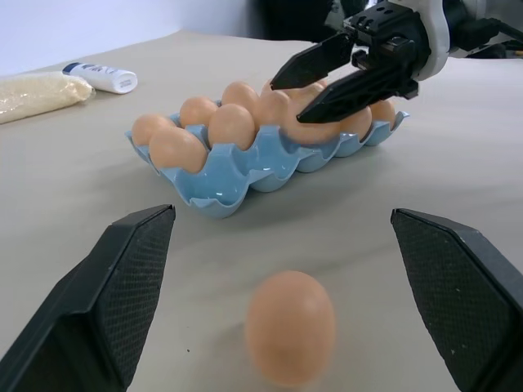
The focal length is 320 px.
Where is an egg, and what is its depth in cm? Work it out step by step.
Pixel: (291, 318)
Endpoints: (244, 329), (335, 329)
Apparent span = 335 - 244 = 91 px
Physical span ≈ 3.8 cm
Distance from the camera = focal length * physical span / apparent span = 320 * 3.8 / 91 = 13.4 cm
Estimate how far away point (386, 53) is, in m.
0.216
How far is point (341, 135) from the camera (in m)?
0.258
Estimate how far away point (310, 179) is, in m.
0.262
